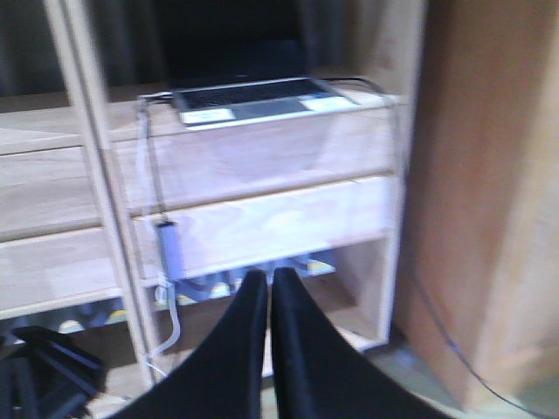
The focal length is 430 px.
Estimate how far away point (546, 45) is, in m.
0.702
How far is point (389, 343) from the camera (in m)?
1.318
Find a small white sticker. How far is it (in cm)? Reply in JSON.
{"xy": [208, 115], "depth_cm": 74.6}
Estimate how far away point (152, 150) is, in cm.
75.8
